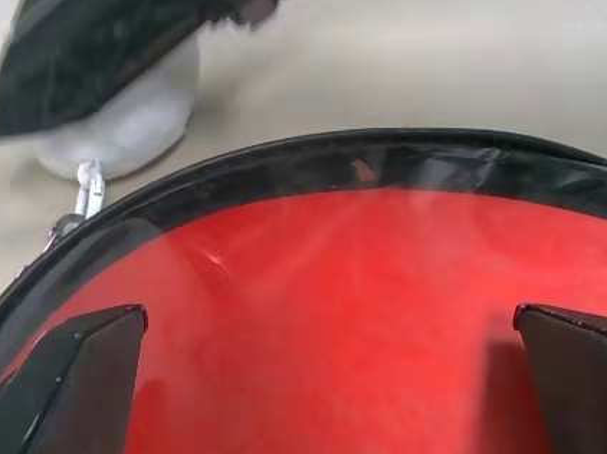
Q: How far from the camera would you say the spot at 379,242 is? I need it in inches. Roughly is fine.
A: 5 inches
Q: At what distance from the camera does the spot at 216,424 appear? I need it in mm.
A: 103 millimetres
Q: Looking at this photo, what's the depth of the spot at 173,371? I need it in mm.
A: 111 millimetres
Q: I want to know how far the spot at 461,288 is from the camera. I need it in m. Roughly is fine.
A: 0.12 metres
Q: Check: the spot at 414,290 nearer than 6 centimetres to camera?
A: no
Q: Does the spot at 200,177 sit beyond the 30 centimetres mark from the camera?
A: no
